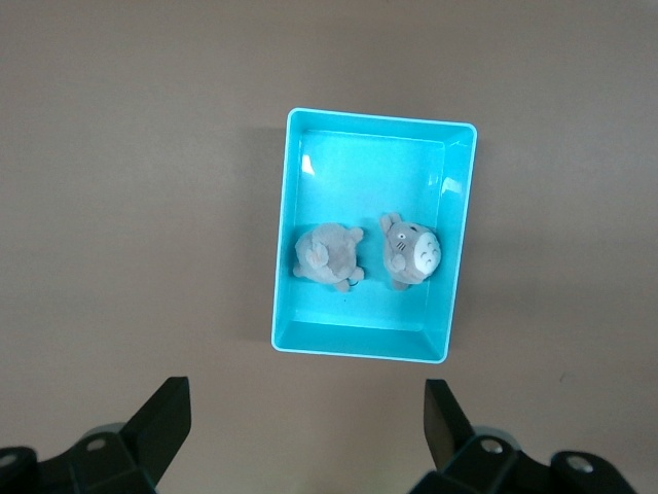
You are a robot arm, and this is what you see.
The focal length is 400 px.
<question>Estimate the straight-line distance from the gripper tips to the plush toy at column 325, row 249. A rough figure will do.</question>
<answer>40 centimetres</answer>
